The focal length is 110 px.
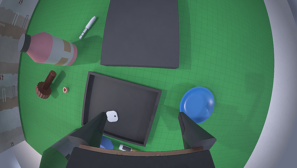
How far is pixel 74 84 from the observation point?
0.225 meters

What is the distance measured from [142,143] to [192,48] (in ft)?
0.753

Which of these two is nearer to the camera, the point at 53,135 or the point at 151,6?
the point at 151,6

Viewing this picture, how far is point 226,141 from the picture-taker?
225 mm

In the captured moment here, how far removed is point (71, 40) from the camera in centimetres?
21.9

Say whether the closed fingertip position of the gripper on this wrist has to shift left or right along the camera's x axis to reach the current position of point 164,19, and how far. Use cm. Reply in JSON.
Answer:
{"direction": "right", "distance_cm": 3.8}

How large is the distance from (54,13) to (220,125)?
580 mm

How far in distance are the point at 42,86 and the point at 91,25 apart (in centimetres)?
20.3

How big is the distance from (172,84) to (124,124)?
0.131 meters

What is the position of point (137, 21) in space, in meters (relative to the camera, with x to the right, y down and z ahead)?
(-0.020, -0.113, 0.180)

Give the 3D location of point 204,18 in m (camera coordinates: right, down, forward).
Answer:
(0.131, -0.155, 0.210)

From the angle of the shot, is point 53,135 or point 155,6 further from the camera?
point 53,135

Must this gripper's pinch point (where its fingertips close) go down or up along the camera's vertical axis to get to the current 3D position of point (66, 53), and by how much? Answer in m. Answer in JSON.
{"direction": "up", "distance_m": 0.104}

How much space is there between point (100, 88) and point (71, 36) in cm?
15.9

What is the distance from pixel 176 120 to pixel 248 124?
0.797 ft

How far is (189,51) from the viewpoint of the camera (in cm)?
21.5

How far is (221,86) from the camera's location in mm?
218

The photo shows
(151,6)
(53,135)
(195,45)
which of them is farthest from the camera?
(53,135)

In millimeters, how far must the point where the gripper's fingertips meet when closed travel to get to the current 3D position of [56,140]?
330

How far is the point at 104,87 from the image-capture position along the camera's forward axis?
220 millimetres

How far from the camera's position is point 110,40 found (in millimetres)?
183

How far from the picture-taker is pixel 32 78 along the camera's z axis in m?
0.228

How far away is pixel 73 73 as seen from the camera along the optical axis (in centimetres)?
22.3

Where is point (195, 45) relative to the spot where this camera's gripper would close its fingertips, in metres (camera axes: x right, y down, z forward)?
(0.110, -0.124, 0.074)

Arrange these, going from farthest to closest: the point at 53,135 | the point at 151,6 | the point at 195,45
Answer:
the point at 53,135 > the point at 195,45 > the point at 151,6

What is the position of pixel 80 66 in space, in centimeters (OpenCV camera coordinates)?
(-15.4, -3.9, 22.2)
